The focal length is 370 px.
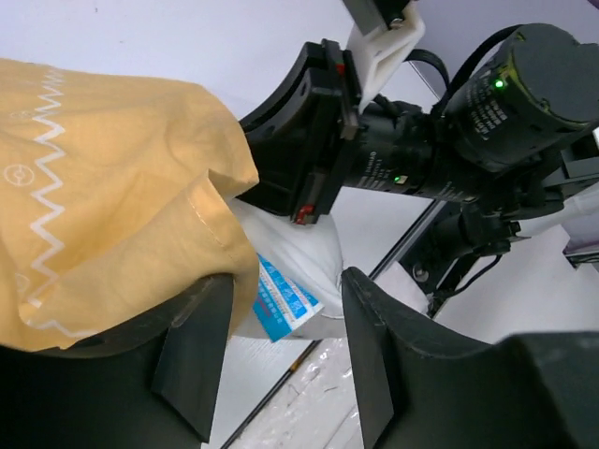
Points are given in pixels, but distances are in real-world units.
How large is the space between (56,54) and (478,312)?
70.2 cm

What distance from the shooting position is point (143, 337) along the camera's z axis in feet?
0.247

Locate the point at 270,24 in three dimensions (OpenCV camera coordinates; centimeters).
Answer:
(-5.2, -33.0, 58.6)

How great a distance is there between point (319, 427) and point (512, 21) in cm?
69.8

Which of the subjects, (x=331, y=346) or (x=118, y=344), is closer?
(x=118, y=344)

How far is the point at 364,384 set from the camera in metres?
0.095

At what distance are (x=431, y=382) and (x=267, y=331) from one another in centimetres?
15.1

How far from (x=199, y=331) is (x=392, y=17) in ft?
0.539

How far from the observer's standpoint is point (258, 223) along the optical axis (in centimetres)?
24.7

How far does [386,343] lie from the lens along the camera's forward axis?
73 mm

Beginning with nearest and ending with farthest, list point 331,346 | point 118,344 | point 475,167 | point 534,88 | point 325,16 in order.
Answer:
1. point 118,344
2. point 534,88
3. point 475,167
4. point 331,346
5. point 325,16

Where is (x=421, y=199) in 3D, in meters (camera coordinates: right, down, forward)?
(0.203, -0.051, 0.621)

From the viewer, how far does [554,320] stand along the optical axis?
0.678 meters

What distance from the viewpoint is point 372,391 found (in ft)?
0.276

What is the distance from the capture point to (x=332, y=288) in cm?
24.9

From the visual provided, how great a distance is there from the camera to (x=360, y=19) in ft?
0.572

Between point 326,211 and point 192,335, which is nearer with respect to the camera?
point 192,335
